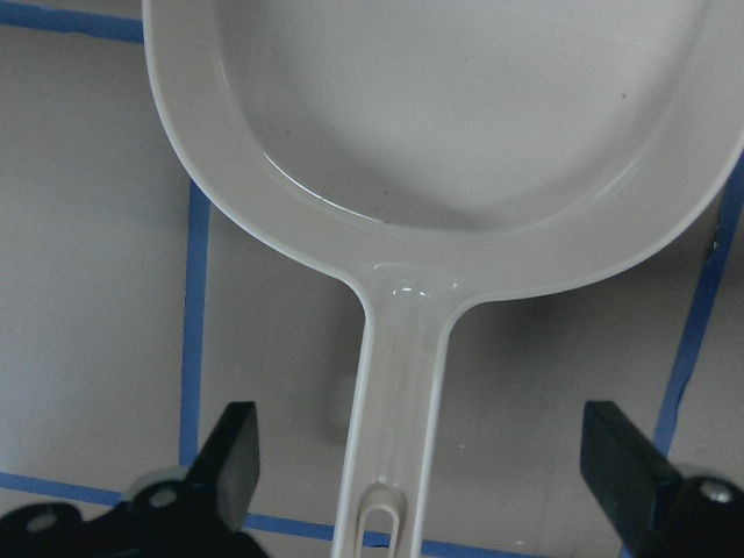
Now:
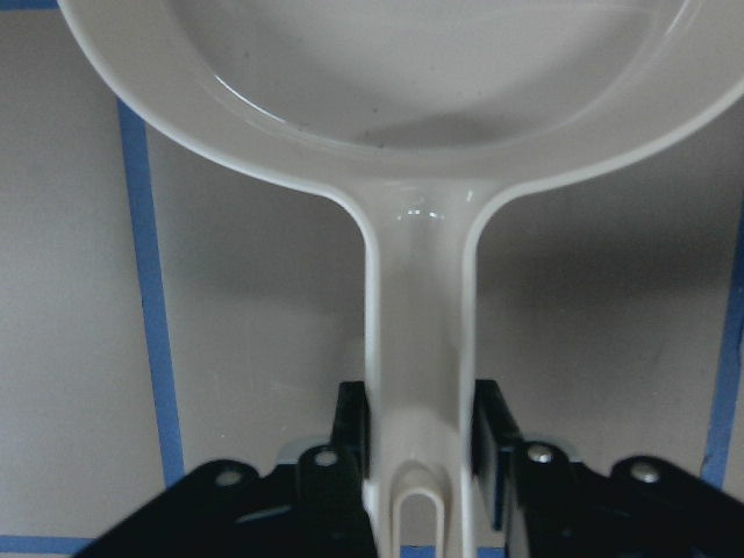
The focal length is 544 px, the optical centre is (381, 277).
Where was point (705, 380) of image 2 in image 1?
[645, 431]
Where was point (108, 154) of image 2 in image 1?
[178, 170]
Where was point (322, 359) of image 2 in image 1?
[330, 367]
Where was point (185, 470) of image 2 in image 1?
[198, 443]
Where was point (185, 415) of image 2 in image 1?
[205, 397]
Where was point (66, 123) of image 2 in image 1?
[147, 140]
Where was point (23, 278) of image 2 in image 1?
[87, 262]
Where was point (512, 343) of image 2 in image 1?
[490, 377]
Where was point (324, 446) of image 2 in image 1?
on the gripper
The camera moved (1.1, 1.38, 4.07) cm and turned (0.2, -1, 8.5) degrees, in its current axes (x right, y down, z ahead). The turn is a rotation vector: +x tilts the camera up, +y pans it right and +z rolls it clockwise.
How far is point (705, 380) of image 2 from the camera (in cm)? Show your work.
Same point in image 1: (645, 431)
Lens distortion: small
With the camera's turn undone = (645, 431) rotated by (-0.2, 1, -8.5) degrees = (677, 393)
Disparity in x = 677 - 705 = -28 px
Pixels from centre = 677 - 381 = 296 px
Depth = (focal length * move right - pixels from centre * move ahead) / disparity = (544 * 1.1 - 296 * 4.07) / (-28) = (598.4 - 1204.72) / (-28) = -606.32 / (-28) = 21.7 cm
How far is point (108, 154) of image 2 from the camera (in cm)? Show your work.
Same point in image 1: (178, 170)
Lens distortion: small
With the camera's turn undone = (178, 170) rotated by (-0.2, 1, -8.5) degrees = (176, 203)
Disparity in x = 176 - 108 = 68 px
Pixels from centre = 176 - 381 = -205 px
Depth = (focal length * move right - pixels from centre * move ahead) / disparity = (544 * 1.1 - (-205) * 4.07) / 68 = (598.4 - (-834.35)) / 68 = 1432.75 / 68 = 21.1 cm
